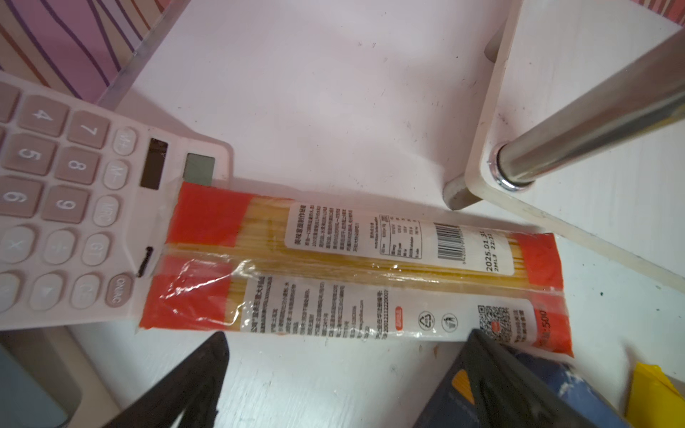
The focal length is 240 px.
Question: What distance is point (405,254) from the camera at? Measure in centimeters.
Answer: approximately 16.6 cm

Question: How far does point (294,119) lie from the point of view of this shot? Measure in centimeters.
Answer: approximately 20.8 cm

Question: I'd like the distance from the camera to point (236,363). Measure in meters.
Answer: approximately 0.166 m

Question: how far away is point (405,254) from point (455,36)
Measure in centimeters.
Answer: approximately 22.7 cm

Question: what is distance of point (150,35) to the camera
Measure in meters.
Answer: approximately 0.246 m

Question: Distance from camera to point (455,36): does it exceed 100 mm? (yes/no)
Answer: yes

